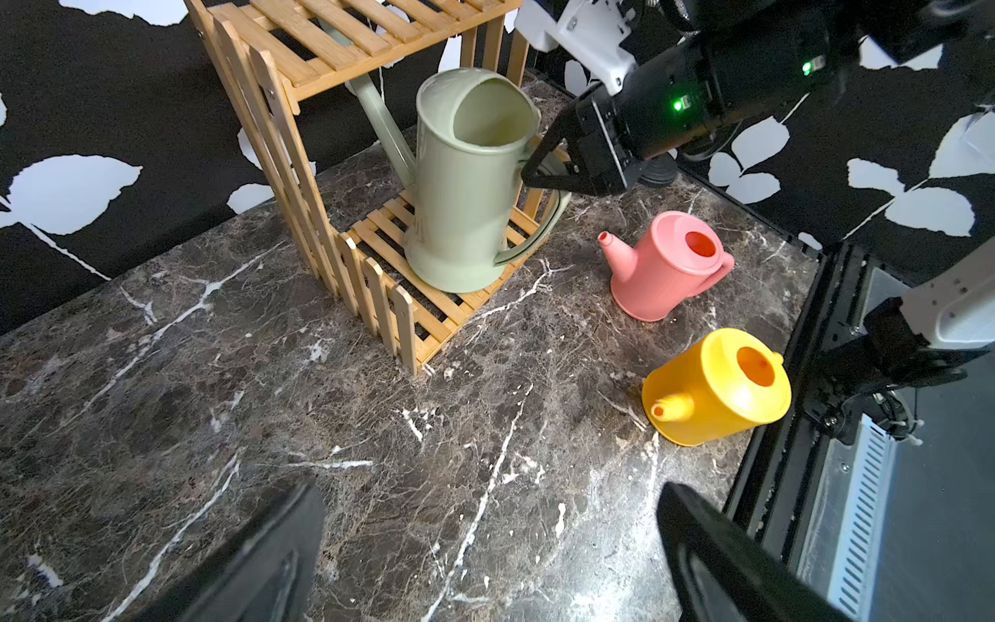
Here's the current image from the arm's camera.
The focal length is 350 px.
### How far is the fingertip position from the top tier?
About 27.0cm

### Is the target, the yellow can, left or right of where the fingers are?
Right

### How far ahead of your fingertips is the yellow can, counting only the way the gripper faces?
About 20.3cm

